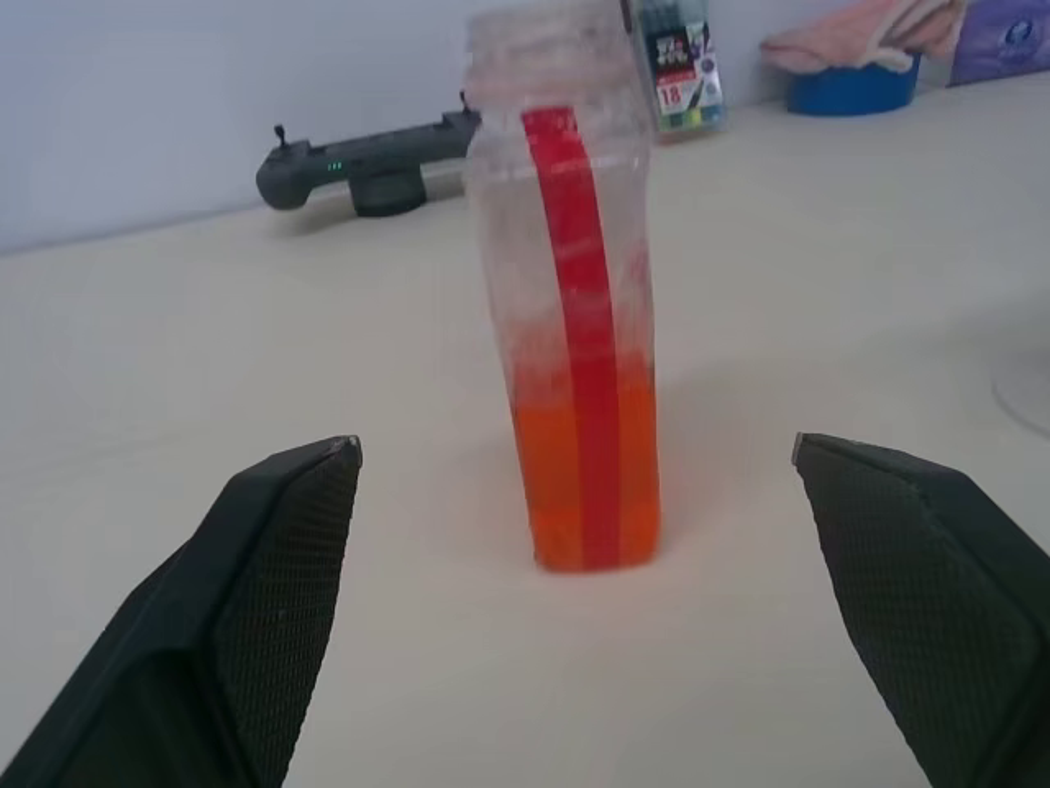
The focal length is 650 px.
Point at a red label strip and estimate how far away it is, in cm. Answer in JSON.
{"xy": [560, 155], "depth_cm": 15.3}
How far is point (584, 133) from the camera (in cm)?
15.3
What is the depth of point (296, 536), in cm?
7.6
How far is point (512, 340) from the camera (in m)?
0.18
